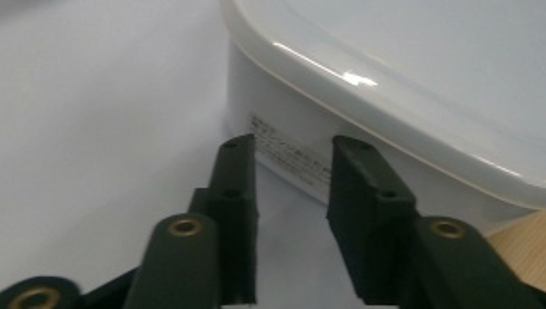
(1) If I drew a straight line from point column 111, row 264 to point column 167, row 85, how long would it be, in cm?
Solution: 7.5 cm
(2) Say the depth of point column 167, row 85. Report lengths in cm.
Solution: 16.3 cm
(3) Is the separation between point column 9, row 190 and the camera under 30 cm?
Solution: yep
